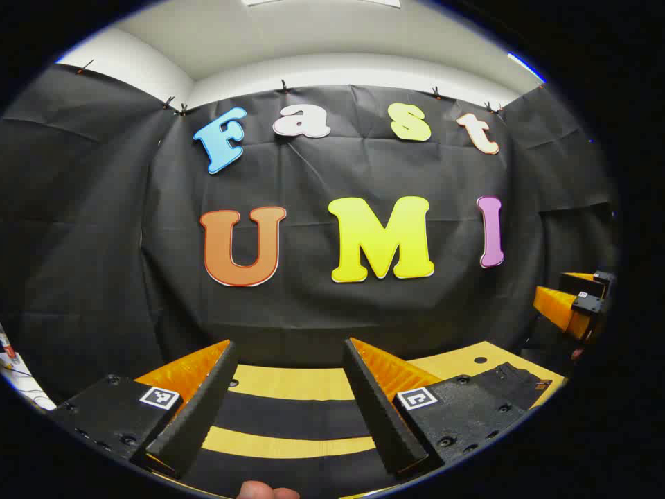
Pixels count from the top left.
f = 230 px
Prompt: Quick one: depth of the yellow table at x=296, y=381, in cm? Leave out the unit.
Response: 55

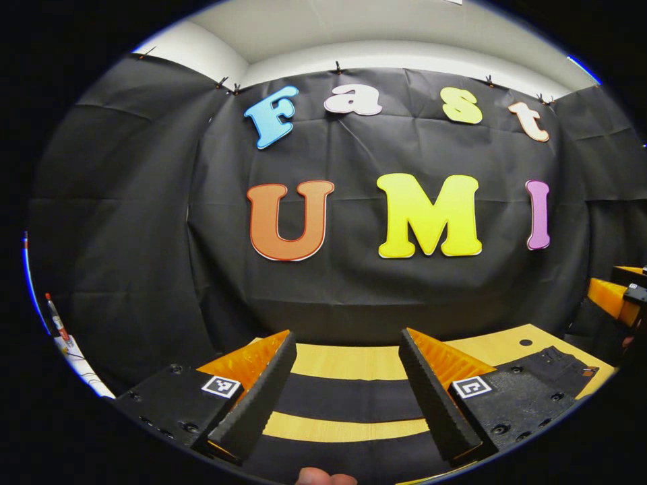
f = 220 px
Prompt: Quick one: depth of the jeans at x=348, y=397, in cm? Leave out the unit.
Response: 33

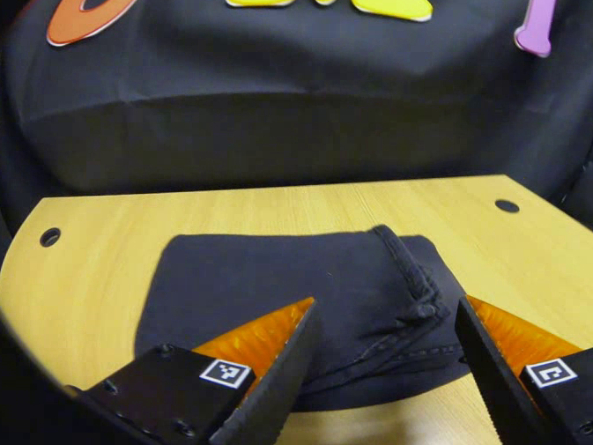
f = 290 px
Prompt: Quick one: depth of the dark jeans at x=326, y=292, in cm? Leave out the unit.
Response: 27

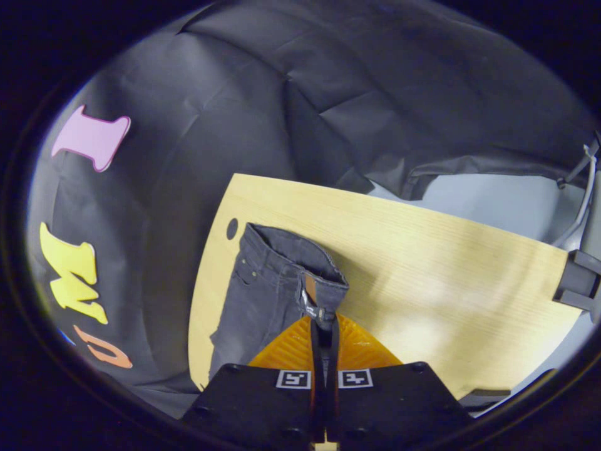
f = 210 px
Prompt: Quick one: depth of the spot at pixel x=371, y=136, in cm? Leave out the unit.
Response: 72

